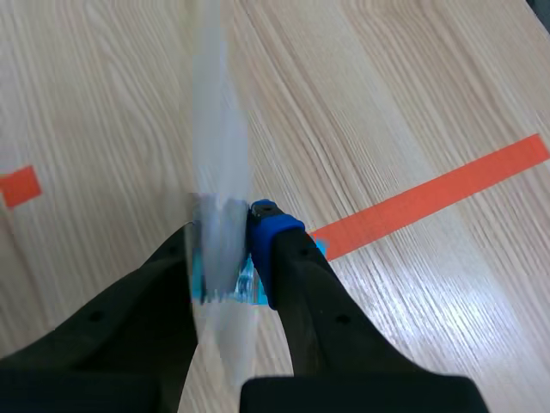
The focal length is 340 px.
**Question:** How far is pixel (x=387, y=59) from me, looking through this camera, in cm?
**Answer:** Maybe 25.2 cm.

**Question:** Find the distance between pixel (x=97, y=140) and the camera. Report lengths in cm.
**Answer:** It's roughly 21.3 cm from the lens.

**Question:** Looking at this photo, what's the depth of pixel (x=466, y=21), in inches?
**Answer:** Pixel (x=466, y=21) sits about 10.6 in away.

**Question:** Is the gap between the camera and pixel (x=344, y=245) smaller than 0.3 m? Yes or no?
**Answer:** yes

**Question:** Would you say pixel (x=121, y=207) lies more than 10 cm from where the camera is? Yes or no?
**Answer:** yes

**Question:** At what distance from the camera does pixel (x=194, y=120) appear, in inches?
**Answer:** That's 8.8 in.

